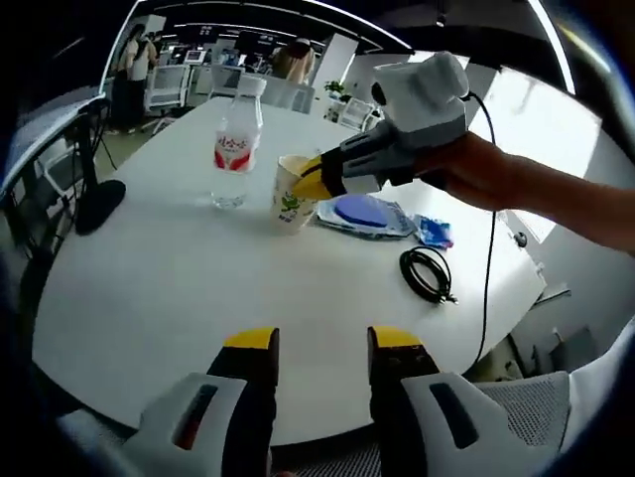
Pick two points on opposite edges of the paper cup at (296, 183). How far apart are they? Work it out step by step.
Real size ≈ 9.9 cm
Edges: (290, 233), (300, 156)
Size in the image = √((300 − 290)² + (233 − 156)²) = 78 px
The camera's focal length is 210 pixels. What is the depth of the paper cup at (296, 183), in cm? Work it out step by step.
Depth = focal length × real size ÷ size in the image = 210 × 9.9 ÷ 78 = 26.7 cm
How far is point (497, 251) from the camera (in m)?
0.628
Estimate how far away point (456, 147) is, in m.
0.138
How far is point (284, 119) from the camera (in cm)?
72.9
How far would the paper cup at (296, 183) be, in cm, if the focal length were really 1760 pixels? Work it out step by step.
Depth = focal length × real size ÷ size in the image = 1760 × 9.9 ÷ 78 = 223.4 cm
